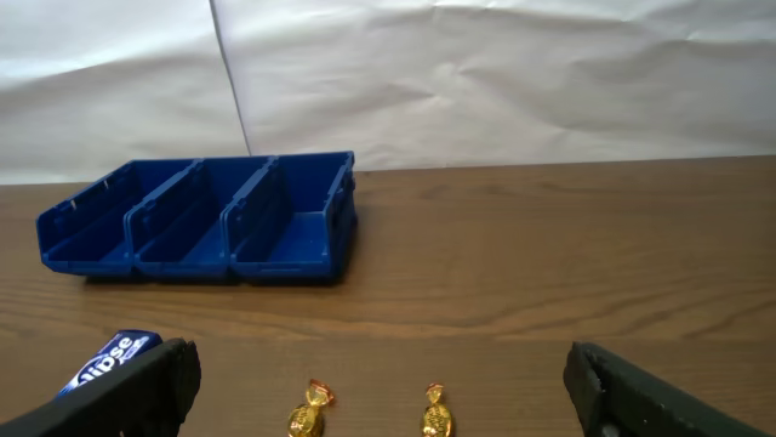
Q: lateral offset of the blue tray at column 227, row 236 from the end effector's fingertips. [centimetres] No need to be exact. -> 15 cm to the left
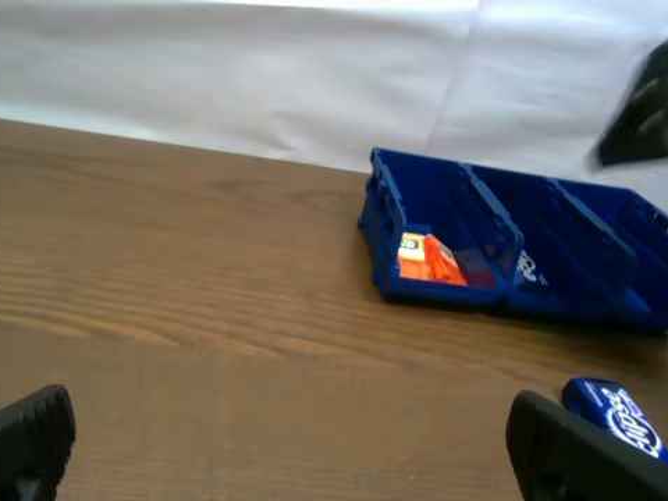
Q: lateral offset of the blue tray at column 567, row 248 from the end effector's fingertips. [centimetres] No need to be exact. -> 25 cm to the right
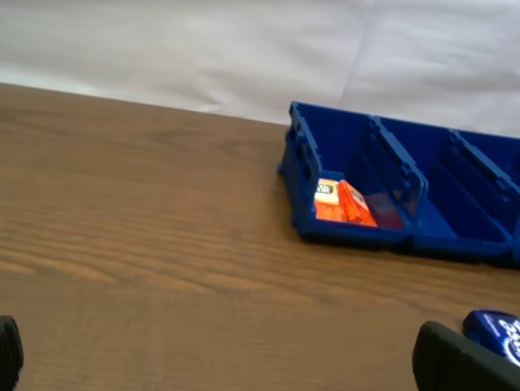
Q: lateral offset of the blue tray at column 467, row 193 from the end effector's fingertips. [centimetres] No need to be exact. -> 25 cm to the right
